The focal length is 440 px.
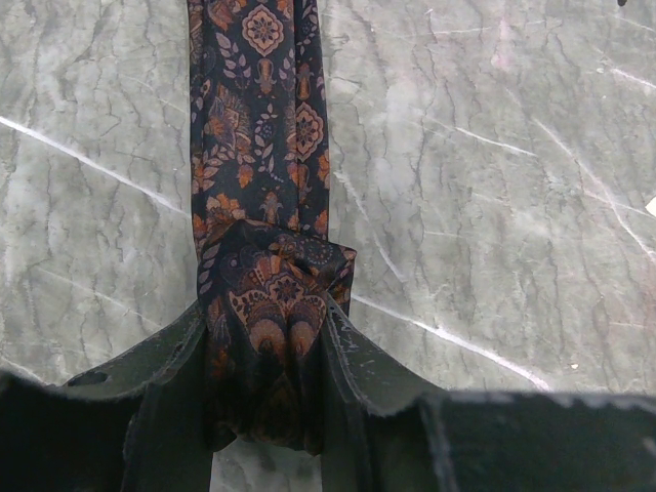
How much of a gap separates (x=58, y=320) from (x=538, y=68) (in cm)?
20.6

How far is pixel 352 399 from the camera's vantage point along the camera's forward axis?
70mm

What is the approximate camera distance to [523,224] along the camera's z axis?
6.64 inches

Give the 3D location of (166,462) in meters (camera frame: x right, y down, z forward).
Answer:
(-0.028, 0.038, 0.075)

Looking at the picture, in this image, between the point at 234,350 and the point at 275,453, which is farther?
the point at 275,453

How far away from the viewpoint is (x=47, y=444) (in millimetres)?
43

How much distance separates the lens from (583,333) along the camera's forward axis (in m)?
0.162

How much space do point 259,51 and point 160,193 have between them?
6.3 cm

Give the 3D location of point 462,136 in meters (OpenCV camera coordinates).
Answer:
(0.051, -0.042, 0.174)

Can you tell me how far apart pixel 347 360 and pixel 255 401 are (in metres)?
0.040

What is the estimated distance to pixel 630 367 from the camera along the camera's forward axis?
161 millimetres

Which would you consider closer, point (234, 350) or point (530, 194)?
point (234, 350)

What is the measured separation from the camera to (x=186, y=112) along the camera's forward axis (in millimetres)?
166

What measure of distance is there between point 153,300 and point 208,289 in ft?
0.138

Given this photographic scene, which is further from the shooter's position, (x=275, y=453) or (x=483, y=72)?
(x=483, y=72)

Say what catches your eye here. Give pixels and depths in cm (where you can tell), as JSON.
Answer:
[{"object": "small roll", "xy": [273, 282], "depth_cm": 12.2}, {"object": "tie", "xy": [259, 113]}]

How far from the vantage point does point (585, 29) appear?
0.619 feet

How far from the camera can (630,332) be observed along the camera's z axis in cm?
16.4
